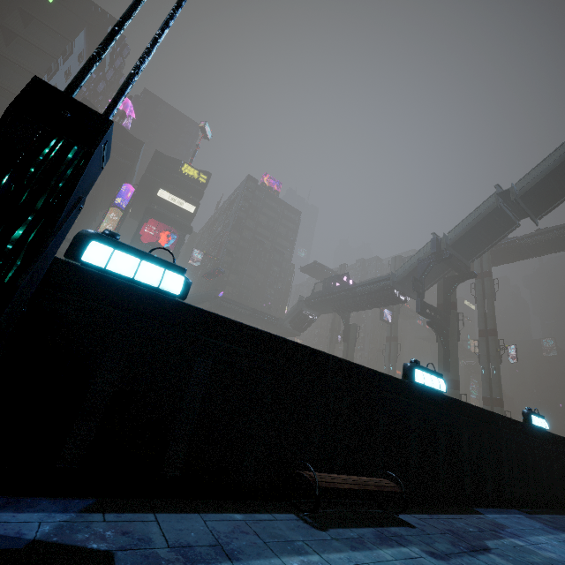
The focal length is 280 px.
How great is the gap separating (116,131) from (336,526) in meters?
69.3

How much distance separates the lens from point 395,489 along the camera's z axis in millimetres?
3828

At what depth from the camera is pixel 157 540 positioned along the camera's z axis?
6.97 ft

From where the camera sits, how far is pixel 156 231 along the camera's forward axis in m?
53.3

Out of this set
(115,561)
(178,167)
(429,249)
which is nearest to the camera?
(115,561)

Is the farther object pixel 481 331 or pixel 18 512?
pixel 481 331

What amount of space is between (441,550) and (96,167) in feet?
17.6

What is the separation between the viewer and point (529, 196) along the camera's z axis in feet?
88.5

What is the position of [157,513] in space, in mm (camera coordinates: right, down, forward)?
(-1123, 2075, 2539)

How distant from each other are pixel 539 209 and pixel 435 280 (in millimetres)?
11985

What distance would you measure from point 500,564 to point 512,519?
333 centimetres

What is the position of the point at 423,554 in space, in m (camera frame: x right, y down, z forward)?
(1.46, 2.82, 2.93)

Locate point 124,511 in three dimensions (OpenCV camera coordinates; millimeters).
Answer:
(-1367, 1977, 2438)

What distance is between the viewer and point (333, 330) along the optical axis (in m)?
65.0

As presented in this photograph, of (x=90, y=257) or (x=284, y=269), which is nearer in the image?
(x=90, y=257)

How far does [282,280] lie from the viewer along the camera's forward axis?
6956 centimetres

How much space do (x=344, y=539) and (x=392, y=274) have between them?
115 feet

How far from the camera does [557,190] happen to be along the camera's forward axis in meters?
26.9

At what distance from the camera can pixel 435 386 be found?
19.6ft

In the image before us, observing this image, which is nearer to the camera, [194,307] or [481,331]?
[194,307]

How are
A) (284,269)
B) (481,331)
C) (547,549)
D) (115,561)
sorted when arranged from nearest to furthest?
(115,561)
(547,549)
(481,331)
(284,269)

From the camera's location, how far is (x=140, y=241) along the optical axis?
168ft

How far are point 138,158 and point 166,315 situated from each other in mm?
68344
